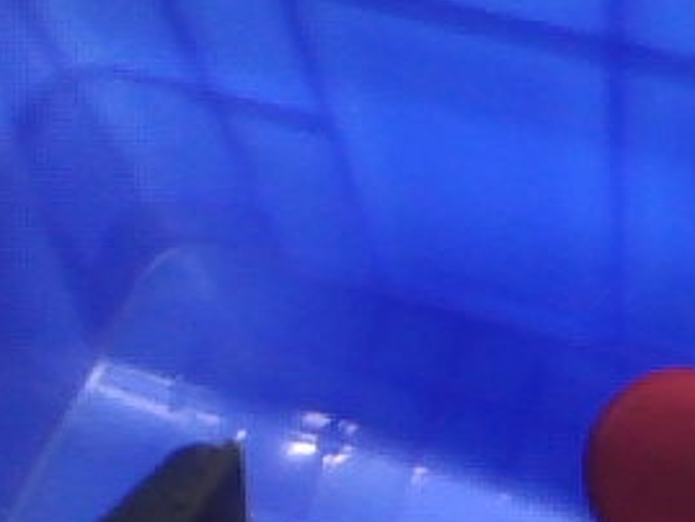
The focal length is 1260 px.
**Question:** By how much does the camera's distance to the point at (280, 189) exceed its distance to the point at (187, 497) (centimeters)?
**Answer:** 19.7

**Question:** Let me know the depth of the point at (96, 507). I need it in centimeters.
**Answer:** 31.9

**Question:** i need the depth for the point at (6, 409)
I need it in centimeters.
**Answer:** 30.9

